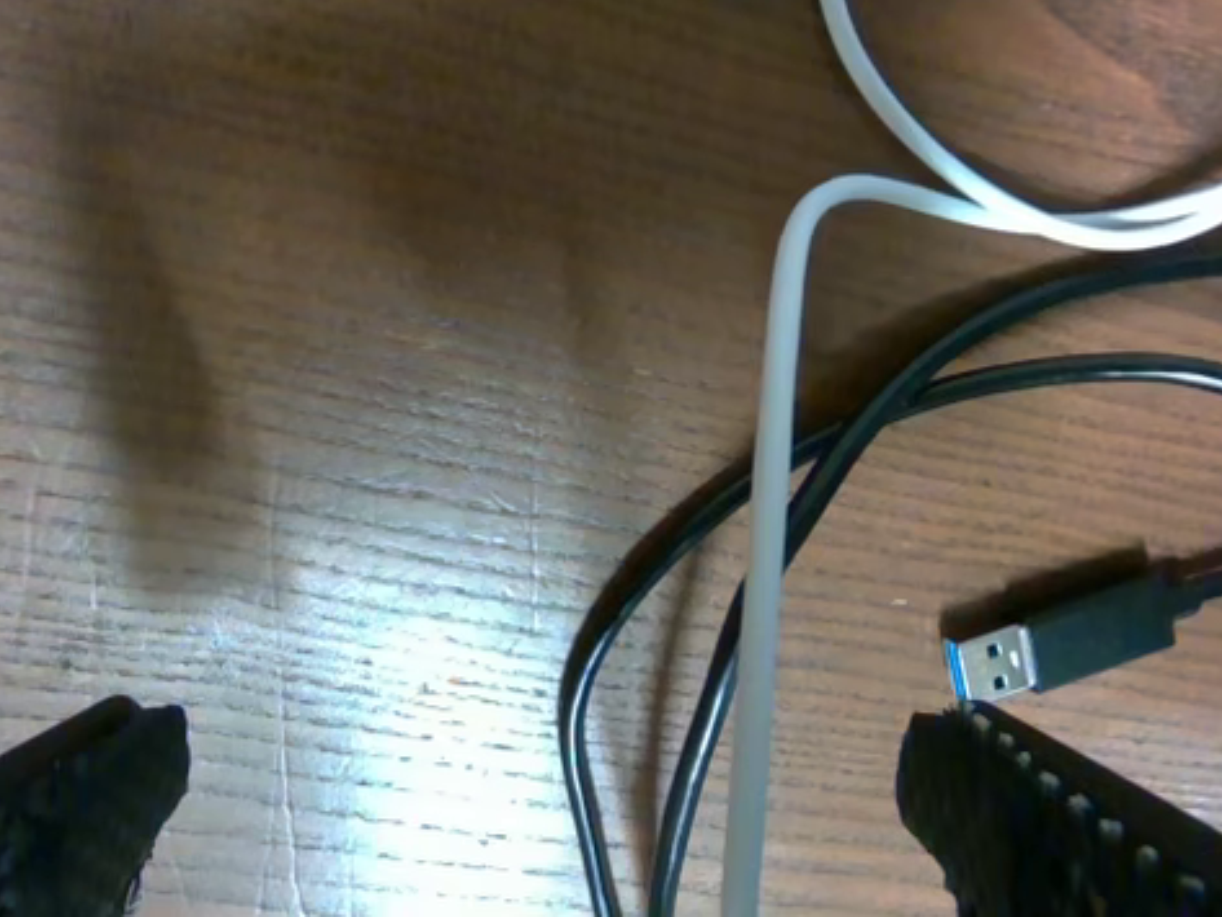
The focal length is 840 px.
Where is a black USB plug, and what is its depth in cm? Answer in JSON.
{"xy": [1107, 628], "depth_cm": 14.2}
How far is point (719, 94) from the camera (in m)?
0.114
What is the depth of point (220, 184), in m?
0.109
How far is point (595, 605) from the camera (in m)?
0.136
